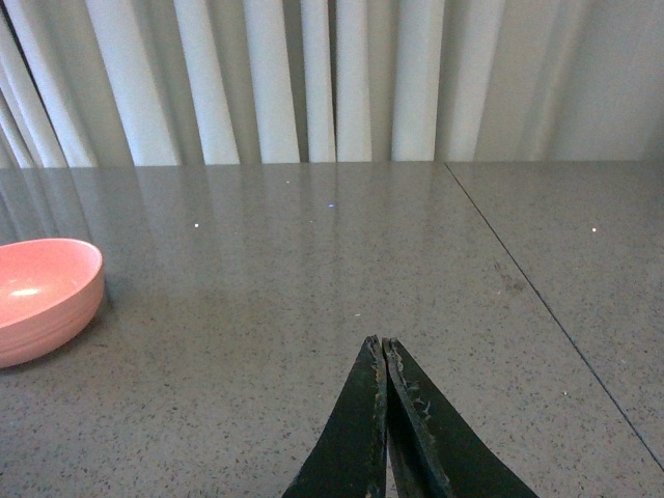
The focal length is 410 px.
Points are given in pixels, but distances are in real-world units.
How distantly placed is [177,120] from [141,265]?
0.384 m

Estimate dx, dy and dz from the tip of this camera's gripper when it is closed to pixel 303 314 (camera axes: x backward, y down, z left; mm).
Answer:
(-266, 31, 33)

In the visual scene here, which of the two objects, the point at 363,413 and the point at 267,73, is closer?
the point at 363,413

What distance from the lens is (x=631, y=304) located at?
1.220ft

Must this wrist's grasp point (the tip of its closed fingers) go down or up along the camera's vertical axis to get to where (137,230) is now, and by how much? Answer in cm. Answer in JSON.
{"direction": "up", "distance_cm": 5.2}

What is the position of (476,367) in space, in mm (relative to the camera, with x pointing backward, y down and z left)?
(-308, 85, -108)

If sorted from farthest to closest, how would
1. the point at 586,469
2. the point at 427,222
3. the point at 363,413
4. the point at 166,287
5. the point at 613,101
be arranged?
1. the point at 613,101
2. the point at 427,222
3. the point at 166,287
4. the point at 586,469
5. the point at 363,413

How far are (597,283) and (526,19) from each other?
1.530ft

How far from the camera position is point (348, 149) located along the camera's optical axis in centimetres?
72.8

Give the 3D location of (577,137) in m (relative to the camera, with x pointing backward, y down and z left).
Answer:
(-0.735, -0.209, -0.440)

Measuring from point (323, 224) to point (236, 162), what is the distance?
0.307 meters

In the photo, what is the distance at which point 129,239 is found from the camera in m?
0.498

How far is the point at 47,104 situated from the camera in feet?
2.247

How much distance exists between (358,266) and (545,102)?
0.517 meters

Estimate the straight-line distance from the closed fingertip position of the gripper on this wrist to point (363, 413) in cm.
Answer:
2.9

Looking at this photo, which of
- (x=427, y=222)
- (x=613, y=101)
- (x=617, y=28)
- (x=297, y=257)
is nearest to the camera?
(x=297, y=257)

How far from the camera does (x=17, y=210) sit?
58.2 cm

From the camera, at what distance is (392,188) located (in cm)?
61.8

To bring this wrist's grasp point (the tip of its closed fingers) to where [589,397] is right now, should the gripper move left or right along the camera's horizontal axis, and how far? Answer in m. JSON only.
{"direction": "right", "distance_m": 0.170}

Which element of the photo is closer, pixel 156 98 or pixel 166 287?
pixel 166 287

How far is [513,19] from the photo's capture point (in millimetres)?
639

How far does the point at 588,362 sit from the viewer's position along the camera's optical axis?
1.022ft

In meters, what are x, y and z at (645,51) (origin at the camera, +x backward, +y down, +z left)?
(-0.656, -0.324, -0.501)

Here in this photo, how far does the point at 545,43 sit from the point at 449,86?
0.159 metres

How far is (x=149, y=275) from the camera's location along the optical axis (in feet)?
1.394

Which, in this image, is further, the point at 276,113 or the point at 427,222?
the point at 276,113

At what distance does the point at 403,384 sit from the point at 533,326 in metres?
0.314
